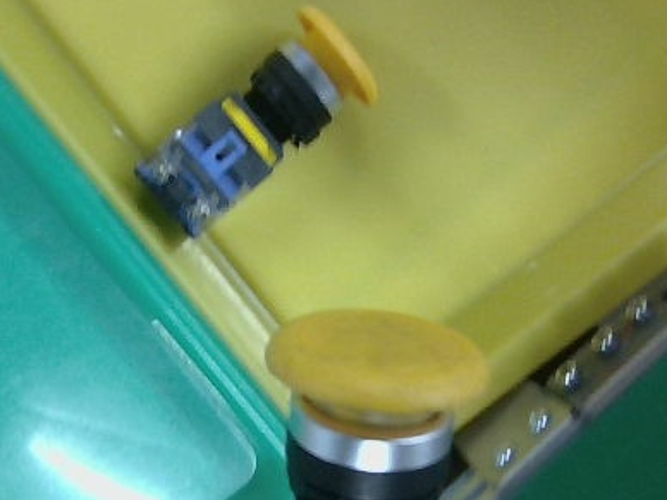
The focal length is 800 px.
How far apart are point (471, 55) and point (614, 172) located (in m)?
0.068

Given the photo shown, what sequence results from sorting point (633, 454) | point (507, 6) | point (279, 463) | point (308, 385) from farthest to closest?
point (507, 6) → point (279, 463) → point (633, 454) → point (308, 385)

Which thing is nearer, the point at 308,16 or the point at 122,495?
the point at 308,16

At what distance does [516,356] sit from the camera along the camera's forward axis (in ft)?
0.899

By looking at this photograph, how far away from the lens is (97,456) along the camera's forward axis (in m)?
0.287

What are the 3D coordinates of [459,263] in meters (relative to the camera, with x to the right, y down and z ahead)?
(0.046, 0.005, 0.298)

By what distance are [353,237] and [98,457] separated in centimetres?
12.3

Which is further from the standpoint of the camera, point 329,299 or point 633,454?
point 329,299

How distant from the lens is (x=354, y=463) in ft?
0.432

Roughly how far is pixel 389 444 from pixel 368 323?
0.103 ft

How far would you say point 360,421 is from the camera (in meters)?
0.135

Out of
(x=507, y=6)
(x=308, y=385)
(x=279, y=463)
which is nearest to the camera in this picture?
(x=308, y=385)

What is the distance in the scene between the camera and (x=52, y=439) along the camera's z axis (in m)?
0.284

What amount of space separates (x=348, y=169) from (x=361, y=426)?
0.166 m

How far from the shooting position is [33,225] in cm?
27.4

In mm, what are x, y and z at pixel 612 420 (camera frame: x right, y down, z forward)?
(83, 51, 241)

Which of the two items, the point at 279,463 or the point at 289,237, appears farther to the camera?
the point at 289,237

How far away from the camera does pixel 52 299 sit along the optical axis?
0.278 m

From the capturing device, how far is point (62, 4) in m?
0.271

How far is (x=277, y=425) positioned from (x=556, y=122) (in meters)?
0.147

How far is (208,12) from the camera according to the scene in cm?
27.7

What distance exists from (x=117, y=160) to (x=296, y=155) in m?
0.063

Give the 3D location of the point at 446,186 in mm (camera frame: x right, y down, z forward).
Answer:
(41, -23, 294)
